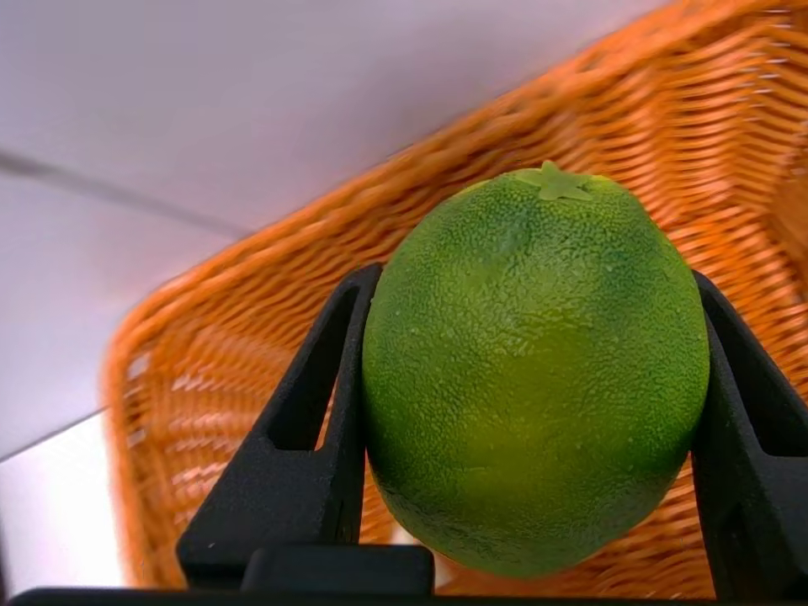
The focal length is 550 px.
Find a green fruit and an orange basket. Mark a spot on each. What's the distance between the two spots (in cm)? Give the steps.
Green fruit: at (536, 356), depth ≈ 8.1 cm
Orange basket: at (790, 124), depth ≈ 16.8 cm
Offset across the image ≈ 11.0 cm
Depth offset = 16.8 - 8.1 = 8.7 cm
Distance = √(offset across the image² + depth offset²) = √(11.0² + 8.7²) = 14.0 cm
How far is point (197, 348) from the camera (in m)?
0.232
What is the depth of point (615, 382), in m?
0.083
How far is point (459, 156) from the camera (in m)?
0.175
